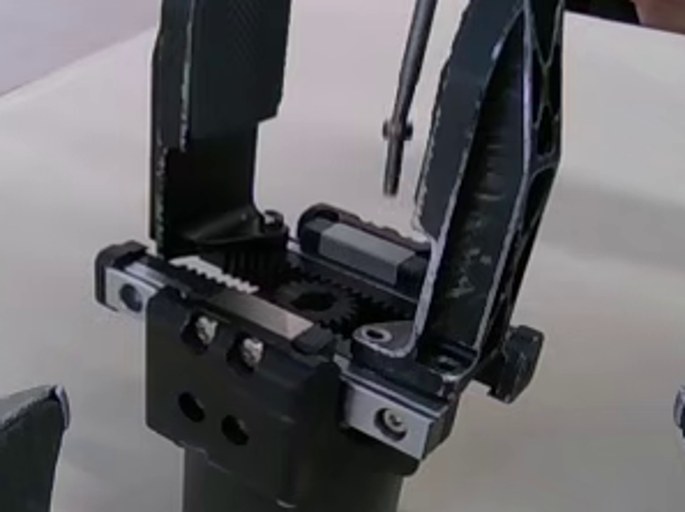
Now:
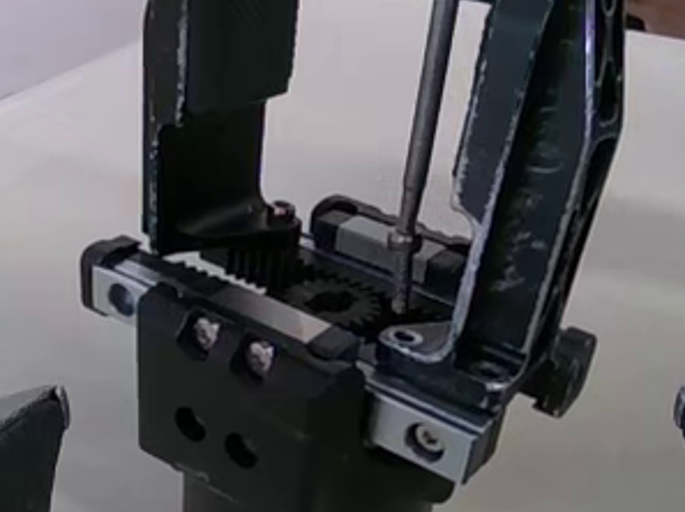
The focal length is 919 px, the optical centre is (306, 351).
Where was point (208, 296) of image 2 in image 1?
[208, 297]
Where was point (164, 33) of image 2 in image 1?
[171, 72]
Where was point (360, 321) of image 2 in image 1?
[339, 319]
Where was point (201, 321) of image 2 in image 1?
[202, 320]
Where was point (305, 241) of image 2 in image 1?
[292, 245]
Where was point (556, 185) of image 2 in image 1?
[501, 210]
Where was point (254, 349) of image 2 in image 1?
[247, 344]
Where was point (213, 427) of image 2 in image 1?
[211, 410]
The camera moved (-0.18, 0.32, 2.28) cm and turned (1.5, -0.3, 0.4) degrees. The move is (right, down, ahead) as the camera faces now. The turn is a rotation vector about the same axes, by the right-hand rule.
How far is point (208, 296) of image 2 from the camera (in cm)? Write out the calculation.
In image 1: (208, 297)
Lens distortion: small
Without the rotation = (208, 297) rotated by (-1.5, 0.3, -0.4) degrees = (213, 322)
Disparity in y = 322 - 296 = 26 px
Pixels from centre = 322 - 351 = -29 px
Depth = (focal length × move down - pixels from centre × move ahead) / disparity = (919 × 0.32 - (-29) × 2.28) / 26 = (294.08 - (-66.12)) / 26 = 360.2 / 26 = 13.9 cm
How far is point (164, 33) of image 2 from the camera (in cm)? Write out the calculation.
In image 1: (171, 72)
Lens distortion: small
Without the rotation = (171, 72) rotated by (-1.5, 0.3, -0.4) degrees = (175, 99)
Disparity in y = 99 - 33 = 66 px
Pixels from centre = 99 - 351 = -252 px
Depth = (focal length × move down - pixels from centre × move ahead) / disparity = (919 × 0.32 - (-252) × 2.28) / 66 = (294.08 - (-574.56)) / 66 = 868.64 / 66 = 13.2 cm
